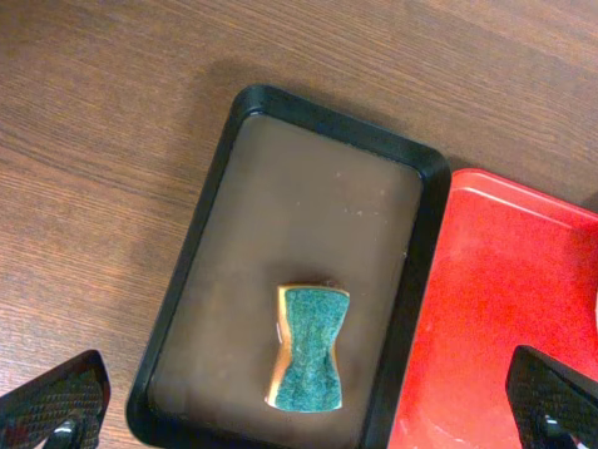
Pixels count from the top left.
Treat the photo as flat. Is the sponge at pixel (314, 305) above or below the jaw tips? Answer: Above.
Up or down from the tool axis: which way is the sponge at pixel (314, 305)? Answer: Down.
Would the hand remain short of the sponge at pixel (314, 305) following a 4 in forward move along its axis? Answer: Yes.
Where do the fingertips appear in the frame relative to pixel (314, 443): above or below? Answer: Above.
